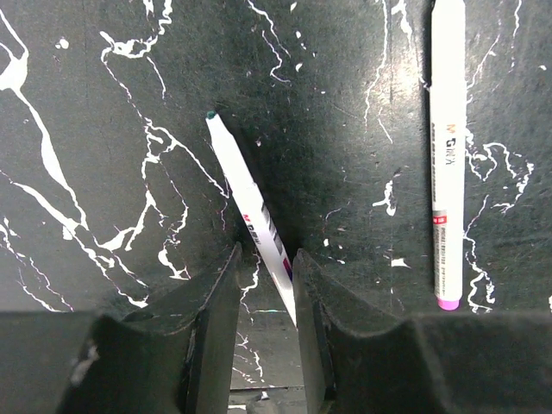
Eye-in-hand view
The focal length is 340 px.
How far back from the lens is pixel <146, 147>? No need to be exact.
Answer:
13 cm
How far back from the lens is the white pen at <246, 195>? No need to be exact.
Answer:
12 cm
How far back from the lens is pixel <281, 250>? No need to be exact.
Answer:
14 cm
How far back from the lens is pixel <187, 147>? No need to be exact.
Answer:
12 cm
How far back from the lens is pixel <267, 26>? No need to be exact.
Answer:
10 cm
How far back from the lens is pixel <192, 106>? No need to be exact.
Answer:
12 cm
